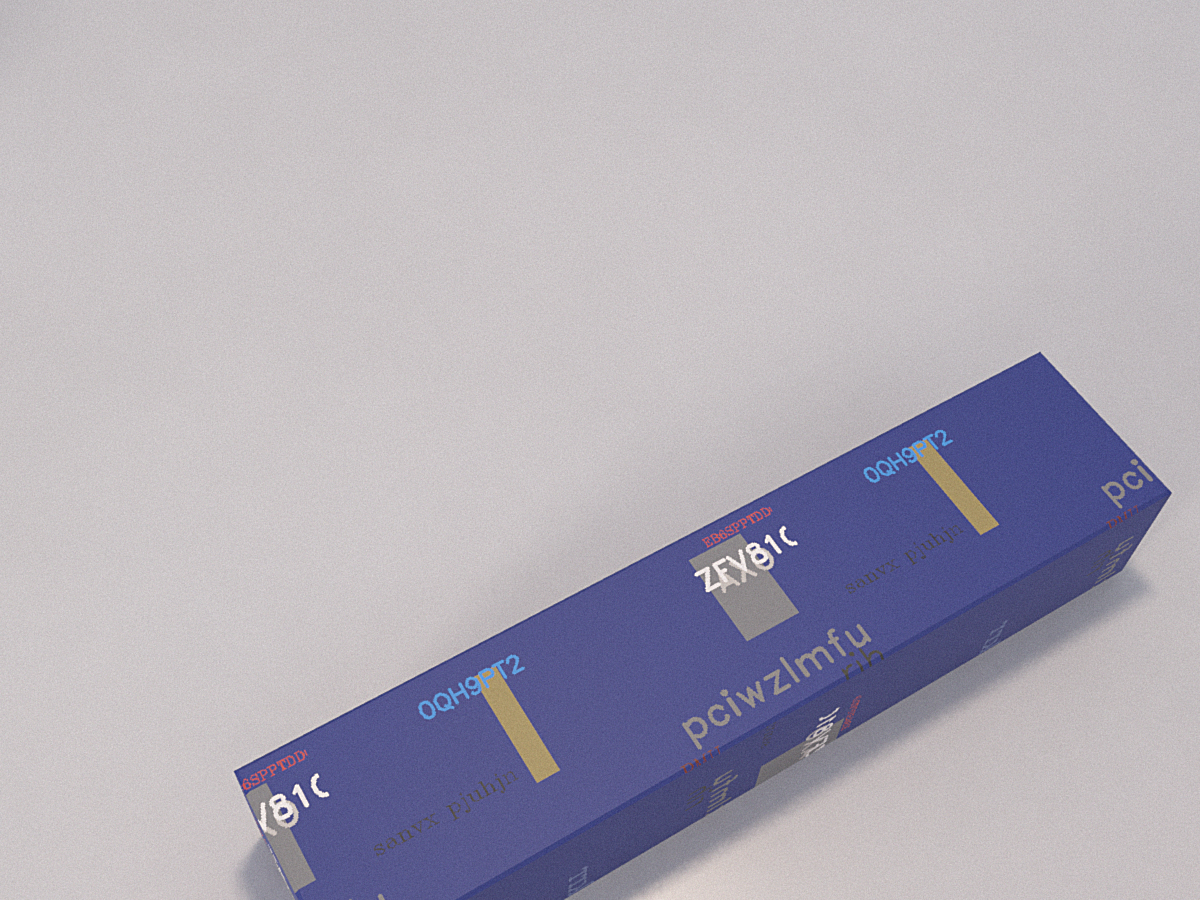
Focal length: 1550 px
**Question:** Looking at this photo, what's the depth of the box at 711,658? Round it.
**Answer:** 0.30m

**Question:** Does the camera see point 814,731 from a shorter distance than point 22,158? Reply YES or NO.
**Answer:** YES

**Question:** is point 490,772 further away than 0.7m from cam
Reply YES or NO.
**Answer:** NO

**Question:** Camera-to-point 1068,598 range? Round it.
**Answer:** 0.35m

